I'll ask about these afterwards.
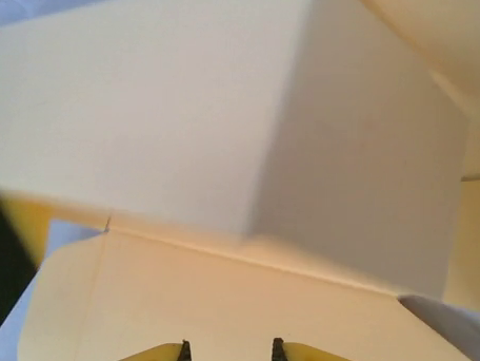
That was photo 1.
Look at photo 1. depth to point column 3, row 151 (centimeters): 9.2
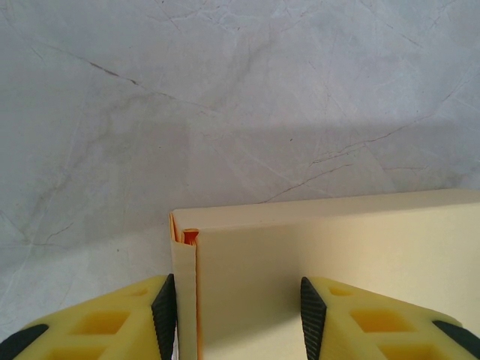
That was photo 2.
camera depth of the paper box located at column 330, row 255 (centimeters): 10.0
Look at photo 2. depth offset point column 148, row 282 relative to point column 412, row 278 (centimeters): -3.0
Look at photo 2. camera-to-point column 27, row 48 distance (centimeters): 10.1
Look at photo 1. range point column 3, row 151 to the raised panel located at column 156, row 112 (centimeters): 4.5
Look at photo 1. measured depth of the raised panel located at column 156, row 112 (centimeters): 7.1
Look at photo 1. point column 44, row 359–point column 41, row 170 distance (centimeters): 20.6
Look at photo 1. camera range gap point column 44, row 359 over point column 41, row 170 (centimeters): 15.5
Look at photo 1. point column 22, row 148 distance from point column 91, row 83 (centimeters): 2.3
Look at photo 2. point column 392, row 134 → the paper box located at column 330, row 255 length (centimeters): 8.0
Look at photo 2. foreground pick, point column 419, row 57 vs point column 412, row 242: point column 412, row 242
